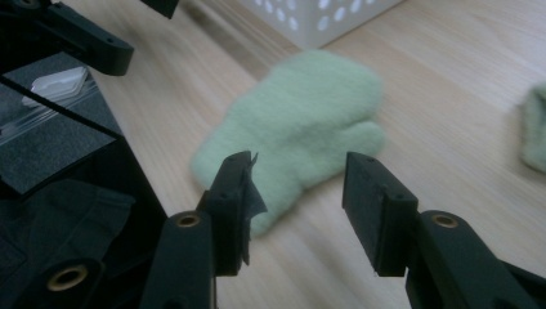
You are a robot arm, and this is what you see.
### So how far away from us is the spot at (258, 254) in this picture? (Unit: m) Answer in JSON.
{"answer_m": 0.138}

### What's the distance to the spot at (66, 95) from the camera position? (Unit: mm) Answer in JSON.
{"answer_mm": 1070}

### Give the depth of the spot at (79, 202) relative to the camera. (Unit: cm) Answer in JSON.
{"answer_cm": 24.9}

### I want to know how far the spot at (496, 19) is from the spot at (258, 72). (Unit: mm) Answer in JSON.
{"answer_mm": 180}

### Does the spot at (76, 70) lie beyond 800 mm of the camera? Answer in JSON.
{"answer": true}

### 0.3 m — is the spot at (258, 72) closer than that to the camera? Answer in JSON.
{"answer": true}

